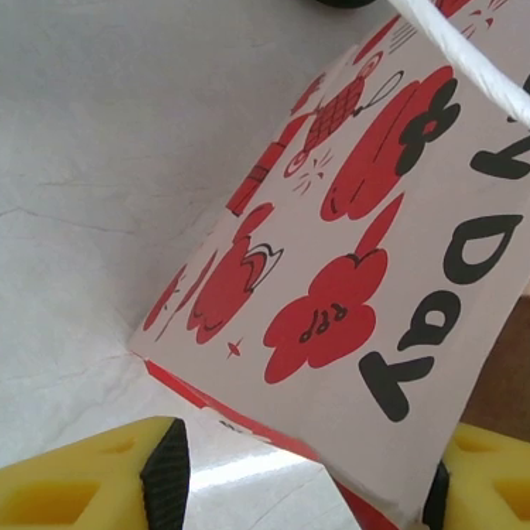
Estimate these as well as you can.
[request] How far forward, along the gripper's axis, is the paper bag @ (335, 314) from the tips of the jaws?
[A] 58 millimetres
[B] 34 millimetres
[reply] B
